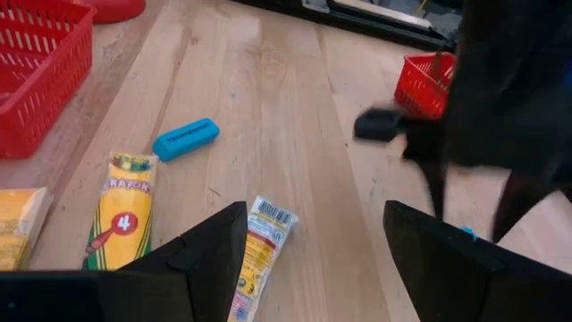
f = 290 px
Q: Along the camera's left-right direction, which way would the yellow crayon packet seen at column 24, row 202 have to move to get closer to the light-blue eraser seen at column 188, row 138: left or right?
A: Right
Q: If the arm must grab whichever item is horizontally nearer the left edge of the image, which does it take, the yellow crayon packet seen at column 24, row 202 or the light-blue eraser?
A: The yellow crayon packet
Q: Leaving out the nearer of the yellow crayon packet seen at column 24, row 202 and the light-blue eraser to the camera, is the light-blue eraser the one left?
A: Yes
